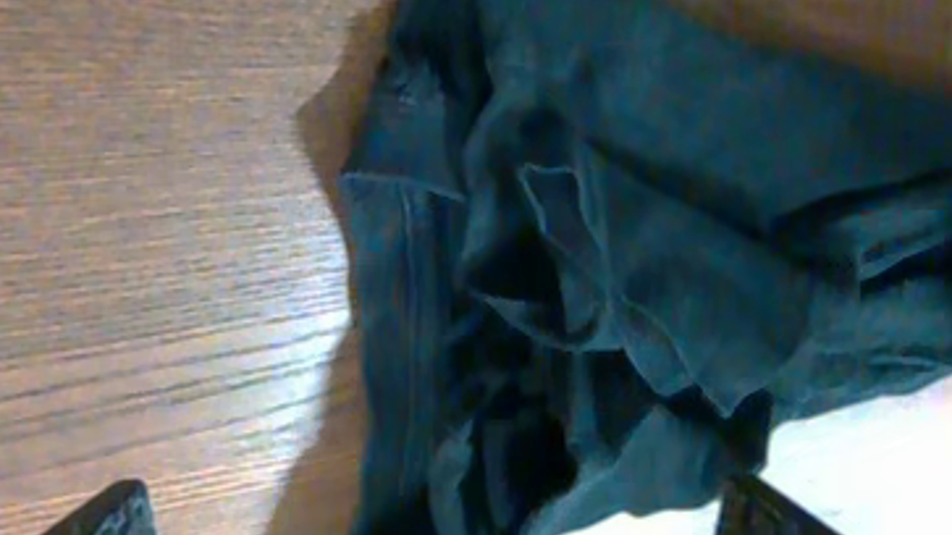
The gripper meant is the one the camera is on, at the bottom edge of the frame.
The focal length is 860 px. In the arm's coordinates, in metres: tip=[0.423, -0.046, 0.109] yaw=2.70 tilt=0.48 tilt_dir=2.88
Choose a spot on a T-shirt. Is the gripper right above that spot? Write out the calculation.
T-shirt: at (654, 247)
Going straight down, the gripper lands at: (201, 197)
Gap right in the image ≈ 0.112 m
Gap up in the image ≈ -0.023 m
Image right, in the arm's axes = (cos(yaw), sin(yaw)) = (cos(2.70), sin(2.70)) = (-0.904, 0.427)
Image up, in the arm's axes = (-sin(yaw), cos(yaw)) = (-0.427, -0.904)
Move = gap right · image right + gap up · image up = 0.112 · (-0.904, 0.427) + (-0.023) · (-0.427, -0.904) = (-0.091, 0.069) m
Goal = tip + move = (0.423, -0.046) + (-0.091, 0.069) = (0.332, 0.023) m
Distance to move = √((-0.091)² + 0.069²) = 0.114 m
Lined up (within 0.02 m)? 0.114 ≥ 0.02, so no
